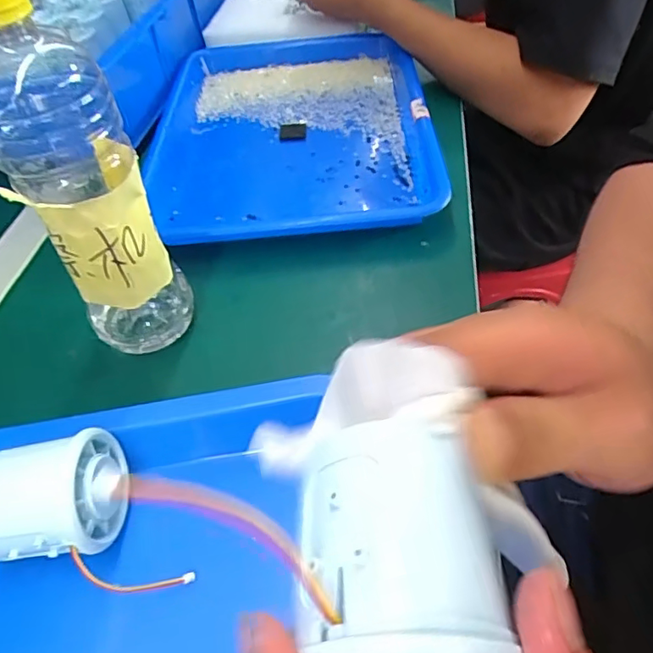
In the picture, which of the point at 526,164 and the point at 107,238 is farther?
the point at 526,164

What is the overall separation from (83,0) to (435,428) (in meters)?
0.746

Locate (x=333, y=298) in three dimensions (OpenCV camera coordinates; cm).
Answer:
(0.5, -2.0, 39.1)

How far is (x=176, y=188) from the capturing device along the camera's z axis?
479mm

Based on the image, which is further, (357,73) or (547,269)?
(547,269)

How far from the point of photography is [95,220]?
28.1 centimetres

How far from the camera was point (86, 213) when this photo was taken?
276 mm

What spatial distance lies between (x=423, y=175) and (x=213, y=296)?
0.198 meters

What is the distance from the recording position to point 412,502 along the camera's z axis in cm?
13.9

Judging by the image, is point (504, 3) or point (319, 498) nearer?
point (319, 498)

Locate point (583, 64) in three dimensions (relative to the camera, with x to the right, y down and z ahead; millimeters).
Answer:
(229, -233, 464)

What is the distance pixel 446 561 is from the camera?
0.431 feet

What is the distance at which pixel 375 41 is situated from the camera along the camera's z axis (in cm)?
61.5

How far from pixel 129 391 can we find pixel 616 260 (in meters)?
0.301

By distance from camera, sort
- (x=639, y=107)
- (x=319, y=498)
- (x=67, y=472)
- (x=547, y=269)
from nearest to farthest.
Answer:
(x=319, y=498), (x=67, y=472), (x=639, y=107), (x=547, y=269)

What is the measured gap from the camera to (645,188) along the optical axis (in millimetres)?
325

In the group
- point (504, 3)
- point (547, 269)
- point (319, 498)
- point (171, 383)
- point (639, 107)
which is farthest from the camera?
point (547, 269)

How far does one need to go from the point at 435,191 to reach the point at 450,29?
9.03 inches

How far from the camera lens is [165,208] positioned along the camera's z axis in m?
0.457

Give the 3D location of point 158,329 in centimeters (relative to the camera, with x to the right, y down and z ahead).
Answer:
(-11.3, 0.1, 37.5)

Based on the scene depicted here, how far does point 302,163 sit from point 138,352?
23.0 cm

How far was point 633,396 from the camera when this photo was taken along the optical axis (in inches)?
6.74

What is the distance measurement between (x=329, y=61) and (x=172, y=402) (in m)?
0.479
